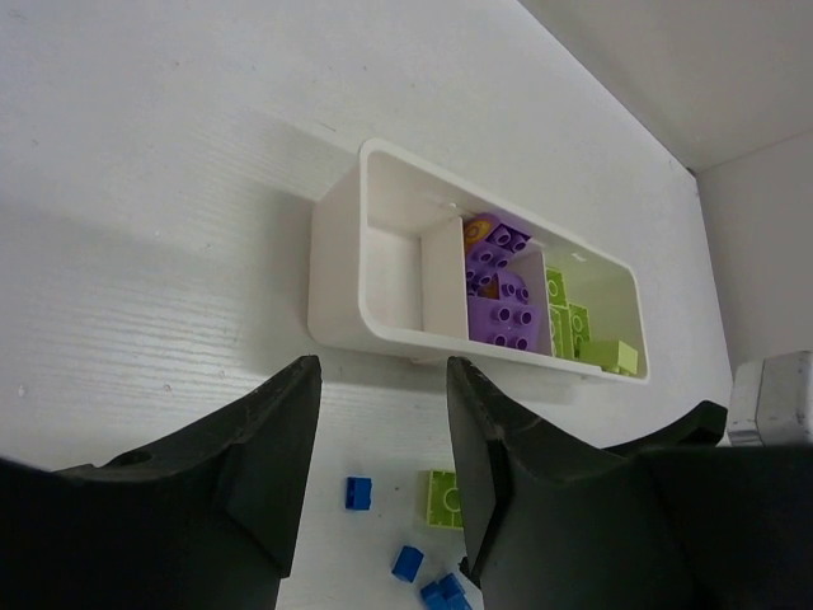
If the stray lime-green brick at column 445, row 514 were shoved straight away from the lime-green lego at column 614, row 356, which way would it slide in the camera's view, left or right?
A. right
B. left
B

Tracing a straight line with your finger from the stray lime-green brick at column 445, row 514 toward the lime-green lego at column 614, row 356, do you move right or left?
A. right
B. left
A

